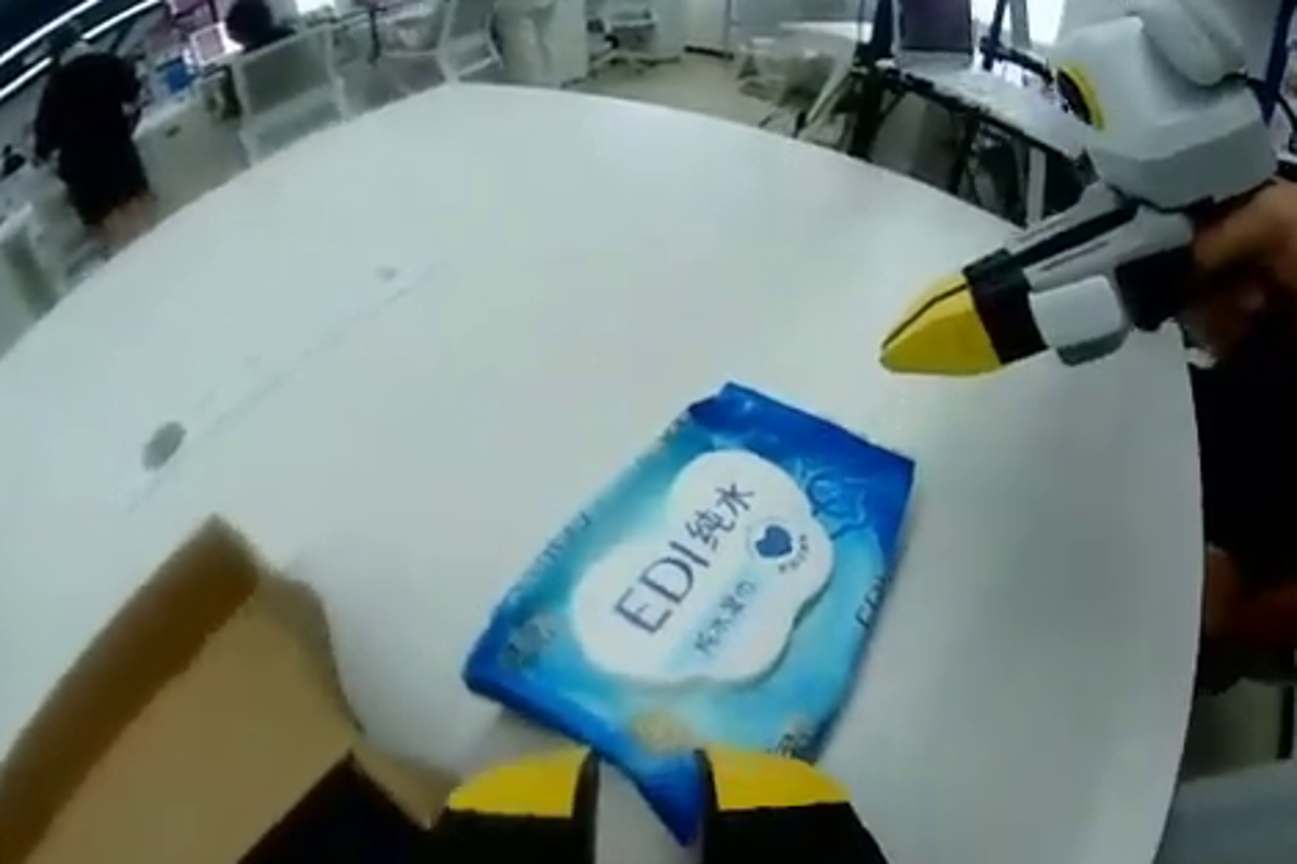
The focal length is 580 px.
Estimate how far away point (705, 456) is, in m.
0.24
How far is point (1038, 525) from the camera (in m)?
0.26
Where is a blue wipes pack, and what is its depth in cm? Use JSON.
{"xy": [696, 614], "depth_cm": 19.6}
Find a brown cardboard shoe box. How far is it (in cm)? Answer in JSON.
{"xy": [194, 788], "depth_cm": 16.1}
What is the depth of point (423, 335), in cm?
34.9
